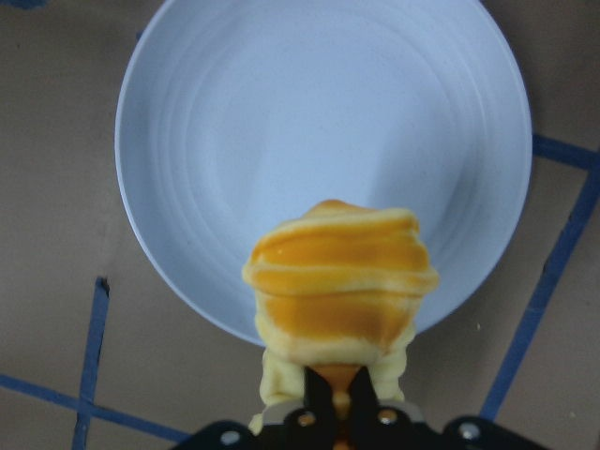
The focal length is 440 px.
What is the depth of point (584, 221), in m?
0.23
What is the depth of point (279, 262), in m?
0.14
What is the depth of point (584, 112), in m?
0.22
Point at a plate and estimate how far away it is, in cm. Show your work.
Pixel: (263, 110)
Endpoints: (117, 172), (529, 172)
Apparent span = 529 - 117 = 412 px
True span ≈ 20.2 cm
Depth = focal length × true span / apparent span = 440 × 20.2 / 412 = 21.6 cm
